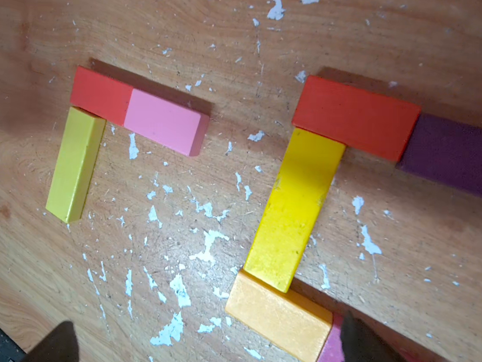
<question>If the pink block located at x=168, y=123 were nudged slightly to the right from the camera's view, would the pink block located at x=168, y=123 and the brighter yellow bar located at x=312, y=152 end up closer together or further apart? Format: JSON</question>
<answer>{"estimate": "closer together"}</answer>
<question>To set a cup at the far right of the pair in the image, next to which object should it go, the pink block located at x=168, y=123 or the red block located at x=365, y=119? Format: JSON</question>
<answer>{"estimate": "the red block"}</answer>
